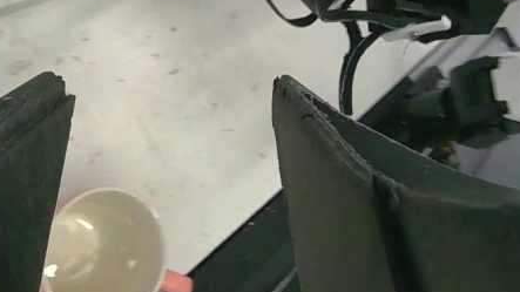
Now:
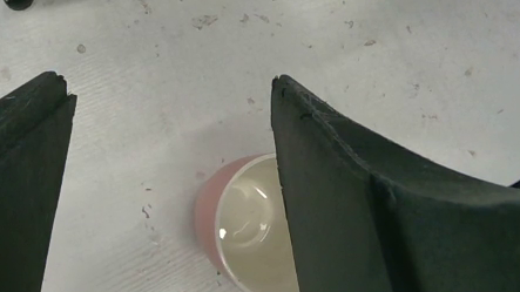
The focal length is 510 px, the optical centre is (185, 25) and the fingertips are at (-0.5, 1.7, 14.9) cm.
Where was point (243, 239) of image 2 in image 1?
[73, 272]
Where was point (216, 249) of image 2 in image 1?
[45, 288]
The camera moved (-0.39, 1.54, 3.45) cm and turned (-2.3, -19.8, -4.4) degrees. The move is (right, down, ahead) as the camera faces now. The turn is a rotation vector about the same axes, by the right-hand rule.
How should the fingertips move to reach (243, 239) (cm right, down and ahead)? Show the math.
Match in image 1: (73, 272)
Lens distortion: small
With the camera's turn undone = (73, 272) rotated by (2.3, 19.8, 4.4) degrees = (234, 240)
Disparity in x = 234 - 243 = -9 px, too small to triangulate
Depth by eye ≈ 37.2 cm
Right of the camera ≈ 4.3 cm
Down from the camera ≈ 15.8 cm
Offset = (right, down, depth) - fingertips = (4.3, 15.8, 37.2) - (-0.5, 1.7, 14.9) = (4.8, 14.1, 22.3) cm
If I closed now, would that point be between the fingertips? no
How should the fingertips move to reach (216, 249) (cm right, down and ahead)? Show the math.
Match in image 1: (45, 288)
Lens distortion: small
With the camera's turn undone = (45, 288) rotated by (2.3, 19.8, 4.4) degrees = (208, 249)
Disparity in x = 208 - 216 = -8 px, too small to triangulate
Depth by eye ≈ 28.8 cm
Right of the camera ≈ 1.8 cm
Down from the camera ≈ 12.8 cm
Offset = (right, down, depth) - fingertips = (1.8, 12.8, 28.8) - (-0.5, 1.7, 14.9) = (2.3, 11.1, 13.9) cm
If I closed now, would that point be between the fingertips? no
